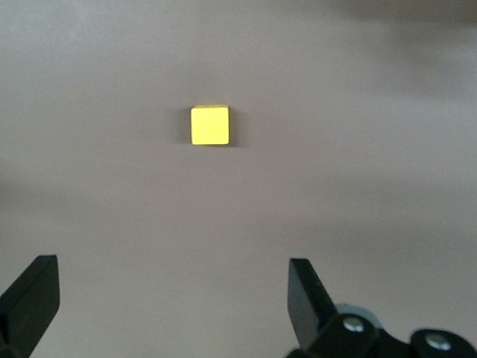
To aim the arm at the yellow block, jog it 2.5cm right and 2.5cm up.
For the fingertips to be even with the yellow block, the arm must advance 37.2cm.
